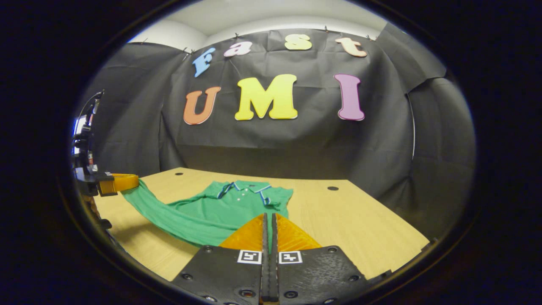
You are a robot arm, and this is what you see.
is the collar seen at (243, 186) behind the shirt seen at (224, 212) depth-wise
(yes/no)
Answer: yes
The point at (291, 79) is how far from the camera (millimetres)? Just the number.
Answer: 656
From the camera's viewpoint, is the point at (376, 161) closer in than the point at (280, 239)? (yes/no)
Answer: no
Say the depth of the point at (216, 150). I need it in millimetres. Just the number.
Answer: 761
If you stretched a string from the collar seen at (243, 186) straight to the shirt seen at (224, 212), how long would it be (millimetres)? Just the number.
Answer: 201
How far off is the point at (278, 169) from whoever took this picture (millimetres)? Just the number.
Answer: 735
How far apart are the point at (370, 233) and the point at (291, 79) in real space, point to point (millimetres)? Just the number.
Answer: 857
